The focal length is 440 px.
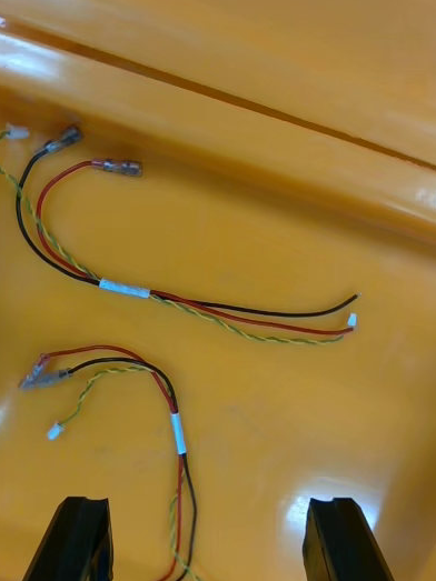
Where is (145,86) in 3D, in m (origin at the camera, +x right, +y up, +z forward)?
(-0.022, 0.061, 0.131)

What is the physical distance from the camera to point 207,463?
23.5cm

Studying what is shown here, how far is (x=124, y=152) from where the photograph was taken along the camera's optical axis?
7.66 inches

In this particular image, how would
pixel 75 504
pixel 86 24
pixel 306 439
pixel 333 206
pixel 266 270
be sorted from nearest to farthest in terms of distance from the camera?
1. pixel 75 504
2. pixel 86 24
3. pixel 333 206
4. pixel 266 270
5. pixel 306 439

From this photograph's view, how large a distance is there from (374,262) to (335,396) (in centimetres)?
7.0

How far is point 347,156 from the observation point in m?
0.135

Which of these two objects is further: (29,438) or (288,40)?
(29,438)

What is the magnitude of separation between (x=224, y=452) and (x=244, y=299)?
8.6 cm

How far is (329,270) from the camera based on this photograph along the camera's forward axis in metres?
0.208

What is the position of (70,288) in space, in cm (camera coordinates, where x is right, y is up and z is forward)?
(-7.1, 0.1, 21.2)

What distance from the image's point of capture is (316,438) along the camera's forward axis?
23.0 centimetres

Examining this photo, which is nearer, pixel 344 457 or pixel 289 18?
pixel 289 18

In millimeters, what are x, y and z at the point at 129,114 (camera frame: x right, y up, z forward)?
(-27, 53, 133)

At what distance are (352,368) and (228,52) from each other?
155 mm

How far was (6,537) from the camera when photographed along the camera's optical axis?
0.251m

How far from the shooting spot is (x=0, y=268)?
210 millimetres

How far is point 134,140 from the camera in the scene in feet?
0.544

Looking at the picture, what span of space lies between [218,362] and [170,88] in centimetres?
13.2

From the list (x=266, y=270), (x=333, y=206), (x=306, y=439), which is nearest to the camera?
(x=333, y=206)

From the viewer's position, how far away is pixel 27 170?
0.197 m

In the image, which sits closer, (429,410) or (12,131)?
(12,131)

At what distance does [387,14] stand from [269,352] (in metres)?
0.155

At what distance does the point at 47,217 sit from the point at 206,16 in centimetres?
11.1
